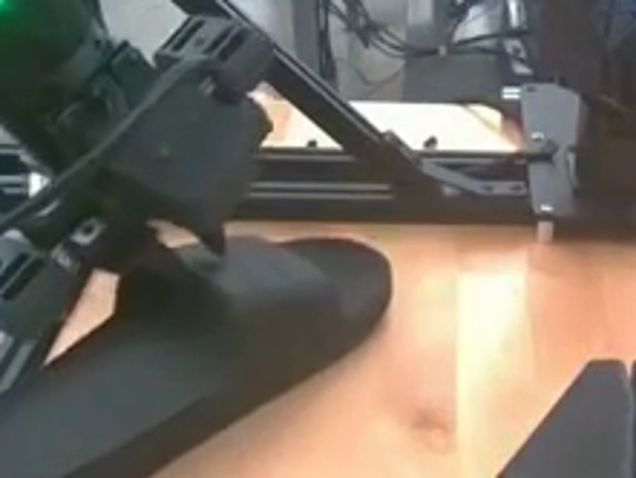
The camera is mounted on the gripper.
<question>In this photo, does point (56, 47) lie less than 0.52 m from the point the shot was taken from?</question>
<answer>Yes.</answer>
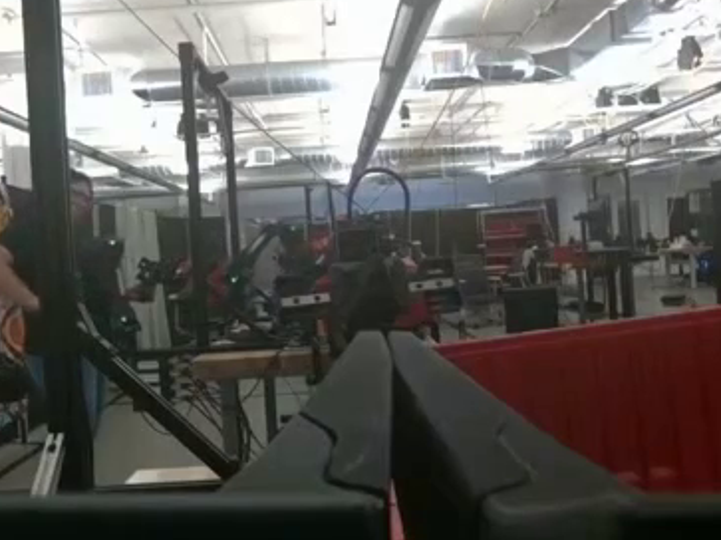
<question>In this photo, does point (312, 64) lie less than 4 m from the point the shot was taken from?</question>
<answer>No.</answer>
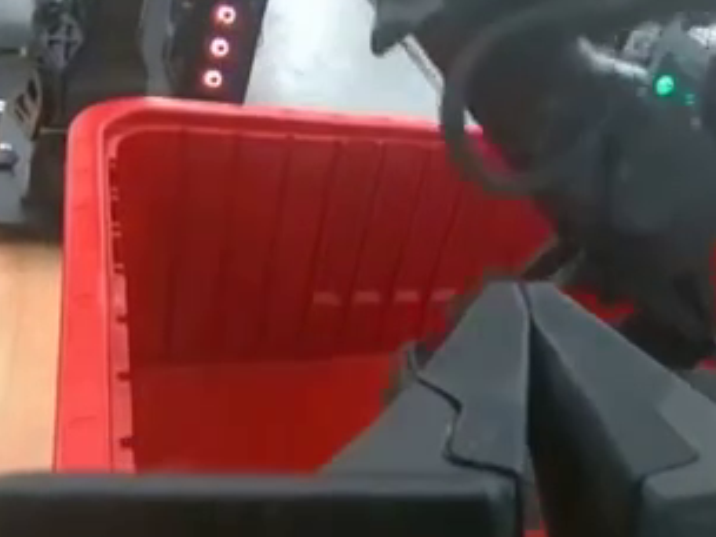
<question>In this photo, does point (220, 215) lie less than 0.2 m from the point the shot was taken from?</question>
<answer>No.</answer>
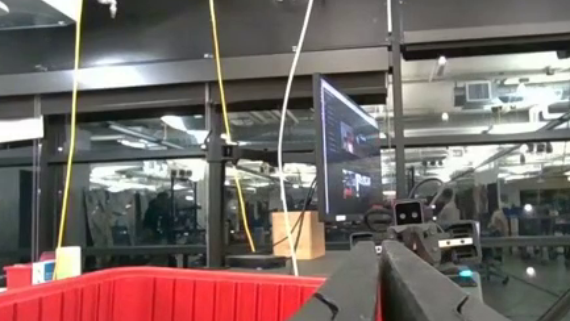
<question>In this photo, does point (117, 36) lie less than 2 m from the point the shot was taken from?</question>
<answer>No.</answer>
